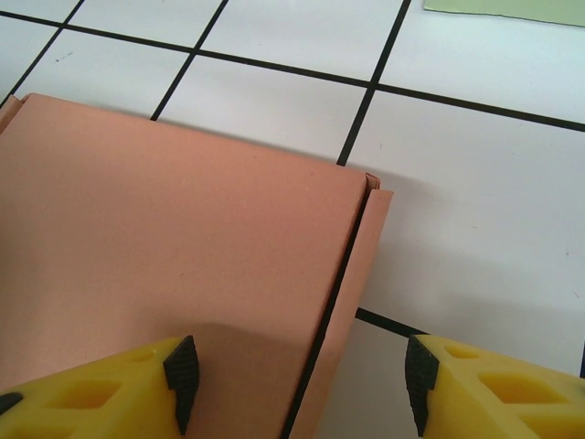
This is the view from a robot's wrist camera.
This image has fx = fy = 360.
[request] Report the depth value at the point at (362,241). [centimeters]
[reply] 10.0 cm.
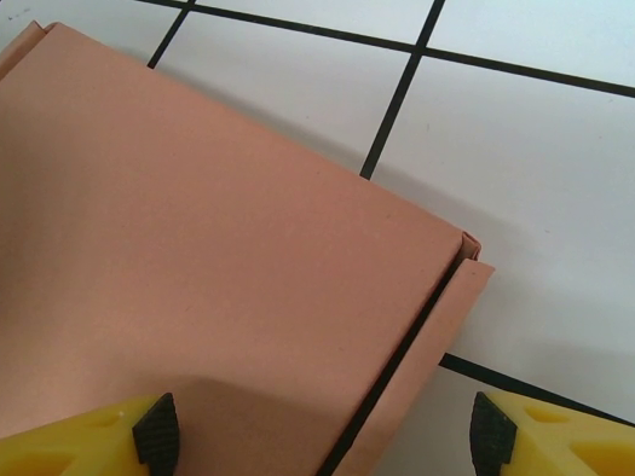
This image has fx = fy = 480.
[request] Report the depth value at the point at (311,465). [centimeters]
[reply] 8.7 cm.
